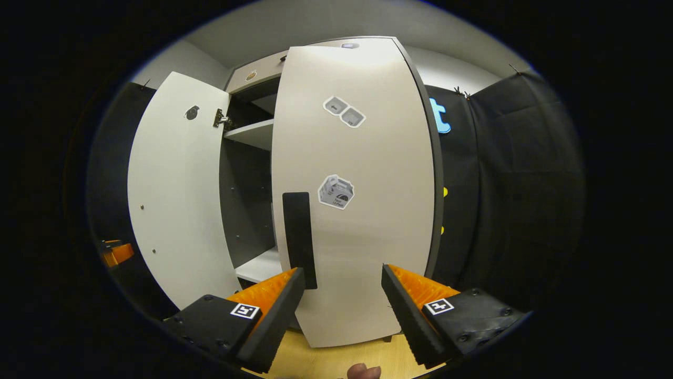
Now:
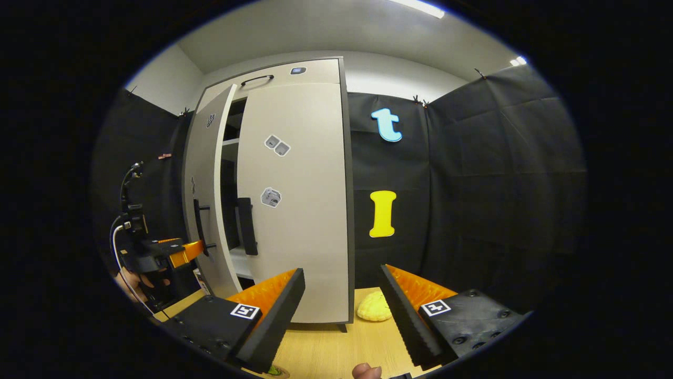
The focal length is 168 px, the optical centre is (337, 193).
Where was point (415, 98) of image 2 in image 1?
[457, 89]
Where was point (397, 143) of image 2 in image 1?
[446, 135]
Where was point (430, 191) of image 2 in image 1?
[479, 187]
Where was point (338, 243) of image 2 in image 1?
[421, 249]
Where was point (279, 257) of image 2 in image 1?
[342, 268]
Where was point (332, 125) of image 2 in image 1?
[411, 100]
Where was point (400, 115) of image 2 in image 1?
[446, 106]
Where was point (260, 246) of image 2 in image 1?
[318, 252]
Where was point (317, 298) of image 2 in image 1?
[378, 313]
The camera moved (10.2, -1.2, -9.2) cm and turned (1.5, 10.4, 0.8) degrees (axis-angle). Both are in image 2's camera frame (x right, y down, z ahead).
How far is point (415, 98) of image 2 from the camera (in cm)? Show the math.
Same point in image 1: (457, 89)
Lens distortion: too large to triangulate
Depth by eye ≈ 106.0 cm
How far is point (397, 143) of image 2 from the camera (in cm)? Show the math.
Same point in image 1: (446, 135)
Lens distortion: too large to triangulate
Depth by eye ≈ 101.9 cm
